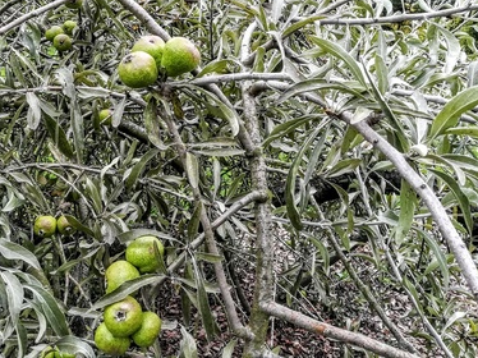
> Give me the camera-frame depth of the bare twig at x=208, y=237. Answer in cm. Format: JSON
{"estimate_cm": 45.7}
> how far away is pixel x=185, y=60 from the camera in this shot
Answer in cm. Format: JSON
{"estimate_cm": 46.3}
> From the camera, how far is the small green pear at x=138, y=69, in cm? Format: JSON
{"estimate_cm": 45.6}
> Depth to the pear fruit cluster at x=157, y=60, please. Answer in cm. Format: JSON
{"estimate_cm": 47.9}
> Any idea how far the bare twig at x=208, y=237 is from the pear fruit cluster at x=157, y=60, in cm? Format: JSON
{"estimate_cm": 13.9}
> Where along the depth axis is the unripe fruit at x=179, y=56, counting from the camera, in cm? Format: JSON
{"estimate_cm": 46.2}
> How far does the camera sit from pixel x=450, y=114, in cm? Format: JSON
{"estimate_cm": 36.7}
